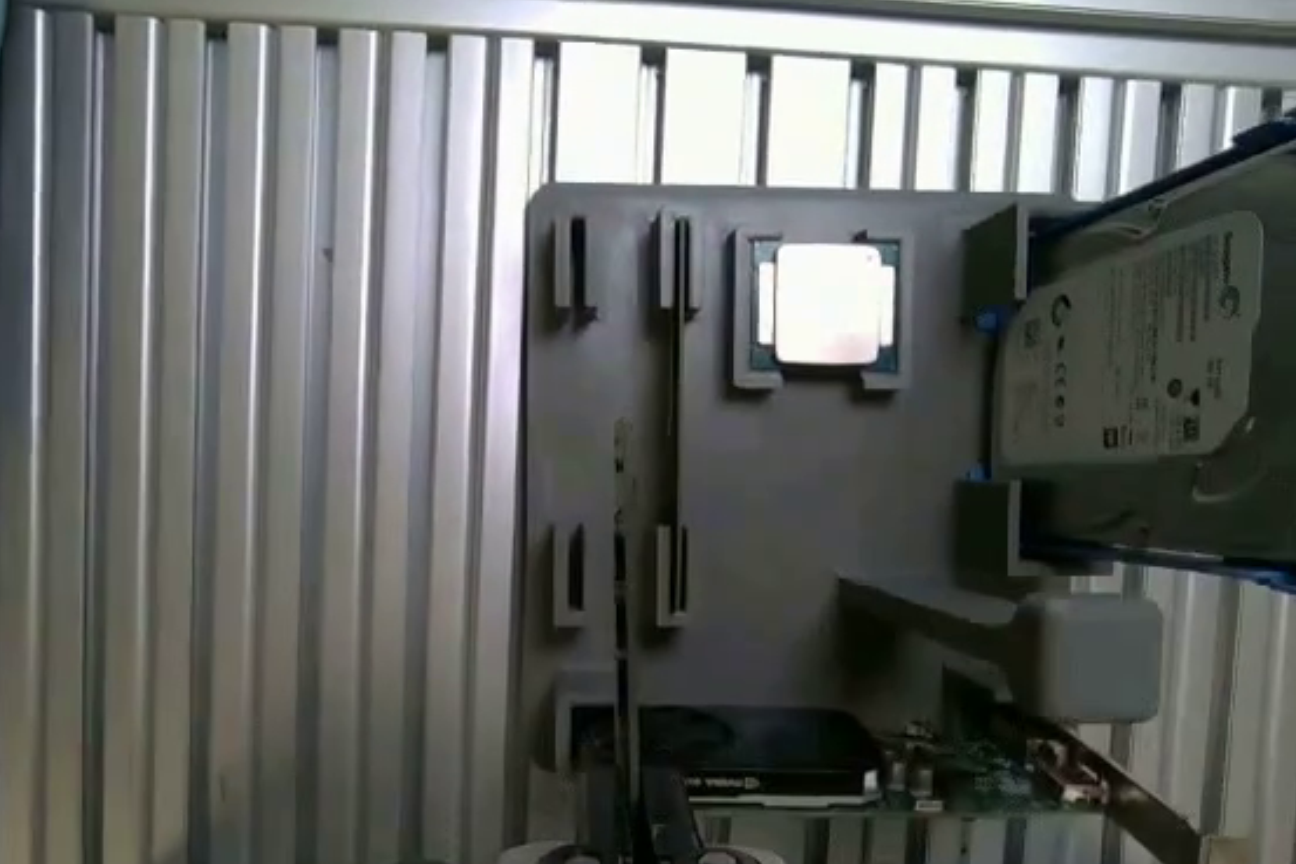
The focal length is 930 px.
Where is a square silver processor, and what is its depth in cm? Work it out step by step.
Pixel: (835, 289)
Edges: (834, 244), (834, 364)
Size in the image = 364 - 244 = 120 px
True size: about 4.2 cm
Distance from the camera = focal length * true size / size in the image = 930 * 4.2 / 120 = 32.5 cm
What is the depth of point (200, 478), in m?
0.343
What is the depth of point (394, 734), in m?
0.351
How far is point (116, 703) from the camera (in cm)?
34.4
